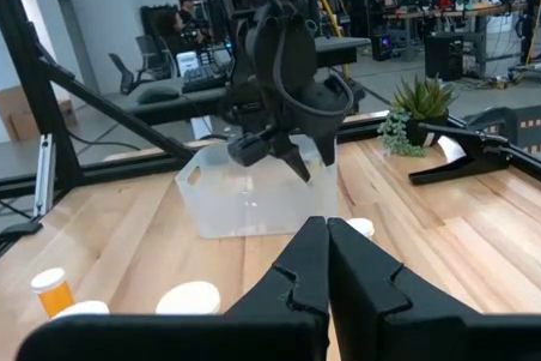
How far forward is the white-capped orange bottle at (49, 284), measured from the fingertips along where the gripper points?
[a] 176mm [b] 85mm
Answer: a
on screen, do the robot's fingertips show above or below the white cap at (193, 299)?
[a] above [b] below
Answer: a
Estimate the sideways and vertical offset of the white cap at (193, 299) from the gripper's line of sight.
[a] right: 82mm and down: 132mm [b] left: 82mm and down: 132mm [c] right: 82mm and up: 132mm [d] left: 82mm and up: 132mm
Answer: b
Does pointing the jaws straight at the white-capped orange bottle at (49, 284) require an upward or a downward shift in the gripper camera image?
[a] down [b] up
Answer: a
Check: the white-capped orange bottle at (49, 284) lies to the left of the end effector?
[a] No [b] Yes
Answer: b
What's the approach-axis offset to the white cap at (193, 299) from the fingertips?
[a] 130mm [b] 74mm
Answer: a
